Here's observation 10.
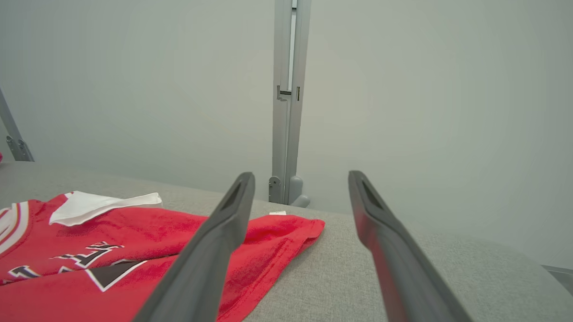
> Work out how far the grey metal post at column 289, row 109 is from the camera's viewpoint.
From where the picture was taken, the grey metal post at column 289, row 109 is about 626 millimeters away.
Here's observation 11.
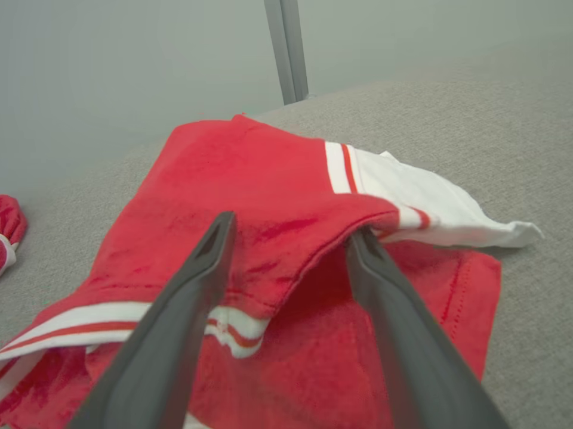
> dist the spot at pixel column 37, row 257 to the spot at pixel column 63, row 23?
The direct distance between the spot at pixel column 37, row 257 and the spot at pixel column 63, row 23 works out to 508 millimeters.
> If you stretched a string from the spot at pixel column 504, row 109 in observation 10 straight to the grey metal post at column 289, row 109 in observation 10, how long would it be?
The distance from the spot at pixel column 504, row 109 in observation 10 to the grey metal post at column 289, row 109 in observation 10 is 504 millimeters.
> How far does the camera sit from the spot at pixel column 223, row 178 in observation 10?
From the lens, the spot at pixel column 223, row 178 in observation 10 is about 753 millimeters away.
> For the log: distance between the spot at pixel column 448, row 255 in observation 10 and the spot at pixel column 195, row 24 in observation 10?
The distance separating the spot at pixel column 448, row 255 in observation 10 and the spot at pixel column 195, row 24 in observation 10 is roughly 685 millimeters.
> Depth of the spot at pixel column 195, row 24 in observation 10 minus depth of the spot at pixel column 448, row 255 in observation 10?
The distance from the camera to the spot at pixel column 195, row 24 in observation 10 exceeds that to the spot at pixel column 448, row 255 in observation 10 by 249 millimeters.
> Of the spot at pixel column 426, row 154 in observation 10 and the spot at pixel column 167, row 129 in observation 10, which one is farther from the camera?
Of the spot at pixel column 167, row 129 in observation 10 and the spot at pixel column 426, row 154 in observation 10, the camera is farther from the spot at pixel column 167, row 129 in observation 10.
